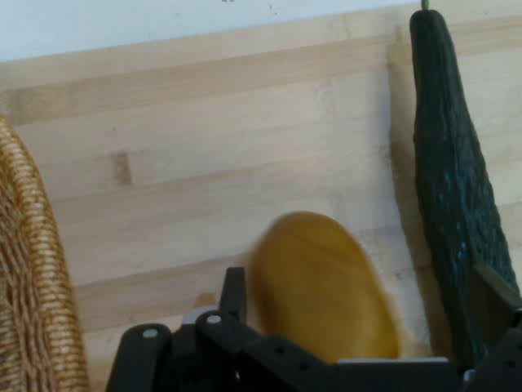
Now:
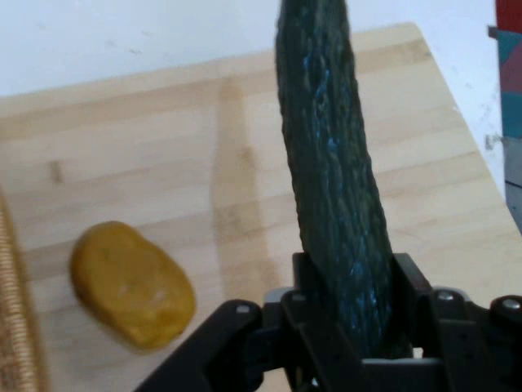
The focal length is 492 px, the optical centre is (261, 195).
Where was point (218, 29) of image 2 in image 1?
out of view
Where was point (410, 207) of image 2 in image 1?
out of view
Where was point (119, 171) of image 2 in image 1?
[211, 172]
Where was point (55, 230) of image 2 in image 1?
[124, 255]
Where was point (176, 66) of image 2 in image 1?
[286, 22]
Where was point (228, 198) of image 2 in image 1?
[367, 219]
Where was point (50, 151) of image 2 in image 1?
[115, 137]
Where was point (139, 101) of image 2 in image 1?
[236, 70]
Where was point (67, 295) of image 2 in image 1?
hidden
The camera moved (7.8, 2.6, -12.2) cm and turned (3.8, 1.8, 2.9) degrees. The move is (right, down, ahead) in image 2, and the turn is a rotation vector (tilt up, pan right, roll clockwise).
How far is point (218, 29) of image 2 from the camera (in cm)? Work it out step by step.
Same point in image 1: out of view, so can't triangulate
Depth by eye ≈ 47.3 cm
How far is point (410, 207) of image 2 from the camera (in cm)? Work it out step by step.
Same point in image 1: out of view, so can't triangulate
Depth by eye ≈ 39.9 cm
